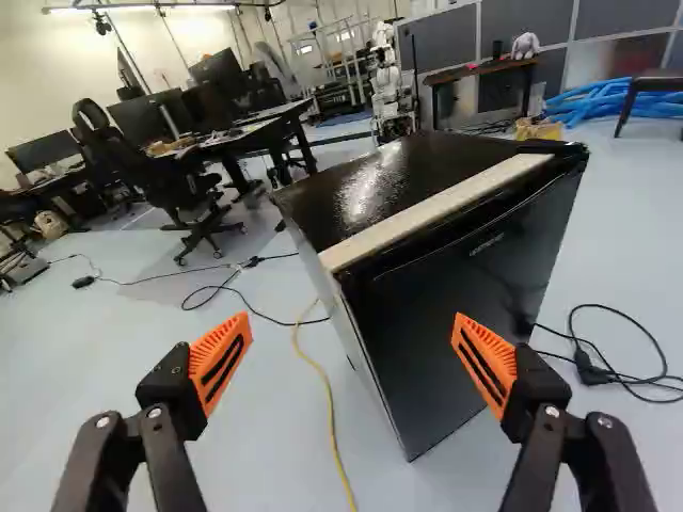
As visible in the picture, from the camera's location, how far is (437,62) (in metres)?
2.947

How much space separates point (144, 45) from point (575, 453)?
7.646 metres

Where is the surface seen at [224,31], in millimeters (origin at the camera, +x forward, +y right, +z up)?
(5821, -2981, 5500)

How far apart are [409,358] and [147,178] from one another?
2.015 metres

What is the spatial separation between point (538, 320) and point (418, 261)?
0.998 m

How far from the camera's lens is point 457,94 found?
315.9cm

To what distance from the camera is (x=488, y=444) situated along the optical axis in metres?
0.763

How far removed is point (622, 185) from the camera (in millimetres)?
1595

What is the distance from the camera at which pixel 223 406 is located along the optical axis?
3.507 feet

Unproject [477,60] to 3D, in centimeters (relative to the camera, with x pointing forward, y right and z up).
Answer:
(280.0, 140.4, 230.5)

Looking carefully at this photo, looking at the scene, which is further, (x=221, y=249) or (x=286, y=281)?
(x=221, y=249)

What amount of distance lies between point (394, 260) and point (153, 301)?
2173 millimetres

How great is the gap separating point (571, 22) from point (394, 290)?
3.738 m

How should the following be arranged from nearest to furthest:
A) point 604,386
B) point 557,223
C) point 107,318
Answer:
1. point 557,223
2. point 604,386
3. point 107,318

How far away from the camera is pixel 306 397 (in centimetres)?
101.1

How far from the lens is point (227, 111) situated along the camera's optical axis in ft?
6.035

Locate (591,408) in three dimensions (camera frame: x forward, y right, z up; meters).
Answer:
(0.787, 0.762, -0.452)

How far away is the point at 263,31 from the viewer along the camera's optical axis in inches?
247.35

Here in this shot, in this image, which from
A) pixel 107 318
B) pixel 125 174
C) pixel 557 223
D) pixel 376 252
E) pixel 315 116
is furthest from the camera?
pixel 315 116

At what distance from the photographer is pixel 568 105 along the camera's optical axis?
2.598m

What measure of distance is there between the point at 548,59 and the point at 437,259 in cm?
365.1

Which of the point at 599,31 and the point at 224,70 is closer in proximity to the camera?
the point at 224,70

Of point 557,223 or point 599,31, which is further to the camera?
point 599,31
